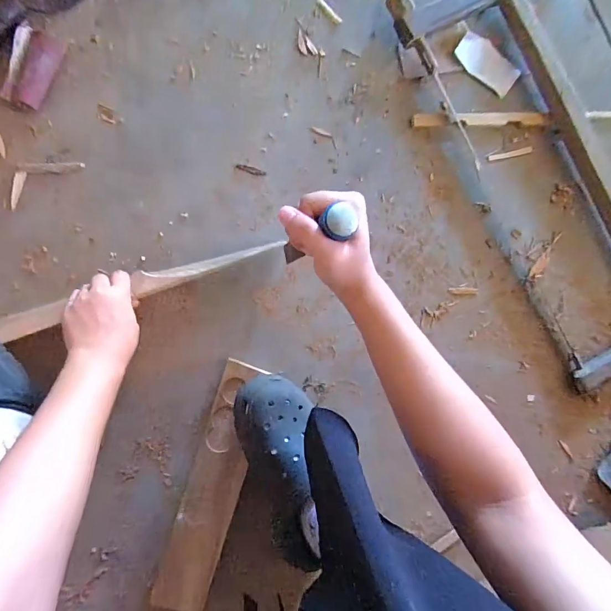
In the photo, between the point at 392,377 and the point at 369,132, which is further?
the point at 369,132

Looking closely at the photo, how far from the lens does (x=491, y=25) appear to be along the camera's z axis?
1.865ft

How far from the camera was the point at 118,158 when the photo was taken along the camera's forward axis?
52.2cm

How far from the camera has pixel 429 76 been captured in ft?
1.782

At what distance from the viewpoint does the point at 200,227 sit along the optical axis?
0.534m

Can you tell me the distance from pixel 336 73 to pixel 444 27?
167mm

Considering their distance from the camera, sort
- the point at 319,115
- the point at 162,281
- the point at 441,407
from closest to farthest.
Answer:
the point at 441,407 < the point at 162,281 < the point at 319,115

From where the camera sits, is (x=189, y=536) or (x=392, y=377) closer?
(x=392, y=377)

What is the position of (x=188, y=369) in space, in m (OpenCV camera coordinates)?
(-0.164, 0.090, 0.545)

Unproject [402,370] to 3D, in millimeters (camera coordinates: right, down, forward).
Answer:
(87, 58, 347)

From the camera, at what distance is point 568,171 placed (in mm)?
583

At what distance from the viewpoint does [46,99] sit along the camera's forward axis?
50.3 cm

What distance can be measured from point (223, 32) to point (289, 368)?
47.3cm

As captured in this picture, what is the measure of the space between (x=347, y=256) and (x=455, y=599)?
0.828 ft

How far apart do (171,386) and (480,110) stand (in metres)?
0.593

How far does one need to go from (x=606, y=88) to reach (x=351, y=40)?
394 millimetres

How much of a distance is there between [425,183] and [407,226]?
7.0 cm

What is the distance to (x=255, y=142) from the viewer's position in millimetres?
541

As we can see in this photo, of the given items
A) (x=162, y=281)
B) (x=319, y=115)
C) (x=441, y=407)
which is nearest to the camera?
(x=441, y=407)

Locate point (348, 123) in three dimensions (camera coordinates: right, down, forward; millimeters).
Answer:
(61, -260, 554)

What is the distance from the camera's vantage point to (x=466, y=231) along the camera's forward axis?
1.880ft

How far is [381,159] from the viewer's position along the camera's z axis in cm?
55.8
